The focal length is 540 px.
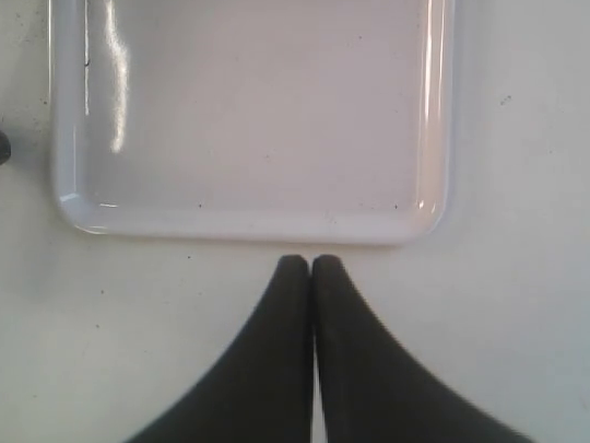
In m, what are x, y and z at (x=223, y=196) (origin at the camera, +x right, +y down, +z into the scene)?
(-0.048, -0.017, 0.361)

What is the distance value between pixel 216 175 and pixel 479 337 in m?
0.198

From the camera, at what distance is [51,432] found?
382mm

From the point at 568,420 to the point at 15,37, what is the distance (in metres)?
0.440

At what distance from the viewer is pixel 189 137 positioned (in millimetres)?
361

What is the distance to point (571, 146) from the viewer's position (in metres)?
0.338

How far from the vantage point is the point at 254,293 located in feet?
1.187

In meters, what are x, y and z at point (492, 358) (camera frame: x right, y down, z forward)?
(0.124, 0.085, 0.345)

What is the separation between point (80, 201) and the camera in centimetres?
37.0

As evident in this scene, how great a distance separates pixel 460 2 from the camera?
0.342 m

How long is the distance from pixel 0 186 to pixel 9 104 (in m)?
0.057

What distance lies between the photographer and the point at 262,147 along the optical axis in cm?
35.6

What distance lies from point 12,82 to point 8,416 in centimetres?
22.9

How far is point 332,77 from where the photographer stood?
350 millimetres

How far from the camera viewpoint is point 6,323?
38.1 centimetres

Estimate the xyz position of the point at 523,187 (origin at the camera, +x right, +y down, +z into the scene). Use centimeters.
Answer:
(14.5, -2.2, 34.1)

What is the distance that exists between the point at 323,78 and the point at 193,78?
0.088 meters

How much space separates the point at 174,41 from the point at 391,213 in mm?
186
